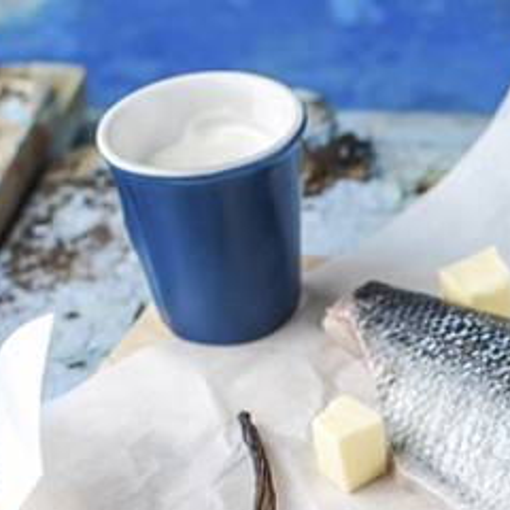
What would you say the width of the blue ceramic cup at column 213, row 198 is?
About 5.9cm.
How far off is the blue ceramic cup at column 213, row 198 from whoever took this picture?
About 76.5cm.
Tell me how long the blue ceramic cup at column 213, row 198 is, end to end.
About 9.1cm.
